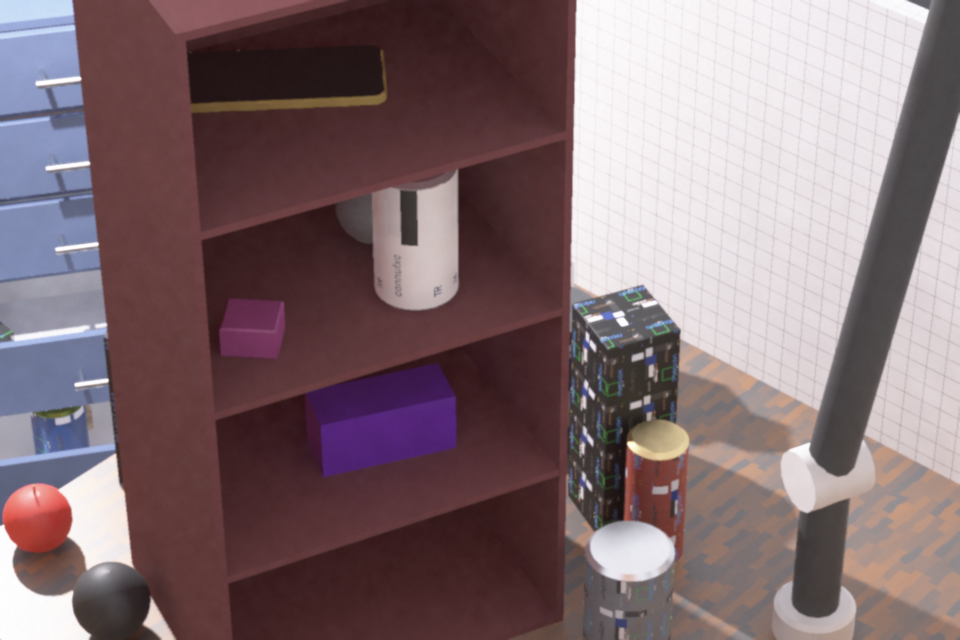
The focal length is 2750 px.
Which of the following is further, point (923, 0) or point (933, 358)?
point (923, 0)

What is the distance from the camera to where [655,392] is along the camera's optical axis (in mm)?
2358

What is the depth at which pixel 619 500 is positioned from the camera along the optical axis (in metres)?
2.415

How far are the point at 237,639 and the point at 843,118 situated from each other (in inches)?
27.15

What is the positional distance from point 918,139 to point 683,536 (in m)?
0.579

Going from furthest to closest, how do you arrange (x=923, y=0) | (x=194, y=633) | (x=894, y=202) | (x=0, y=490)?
(x=923, y=0) → (x=0, y=490) → (x=194, y=633) → (x=894, y=202)

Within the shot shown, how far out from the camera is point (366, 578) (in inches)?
94.18

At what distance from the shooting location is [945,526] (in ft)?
8.055

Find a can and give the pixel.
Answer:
[628, 583]

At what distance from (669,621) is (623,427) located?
0.577 feet

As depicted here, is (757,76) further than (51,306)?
No

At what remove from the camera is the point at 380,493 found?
2.230 metres

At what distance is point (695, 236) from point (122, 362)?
0.617 metres

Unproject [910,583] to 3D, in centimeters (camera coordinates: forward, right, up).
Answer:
(239.6, 37.5, -23.0)

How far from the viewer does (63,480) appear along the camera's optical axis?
3.608 m

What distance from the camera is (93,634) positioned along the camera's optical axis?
231.7 centimetres

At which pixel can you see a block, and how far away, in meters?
(380,419), 2.231 meters

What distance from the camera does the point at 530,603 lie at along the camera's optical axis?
2366mm

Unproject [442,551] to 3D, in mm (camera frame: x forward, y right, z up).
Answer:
(2420, -33, -204)
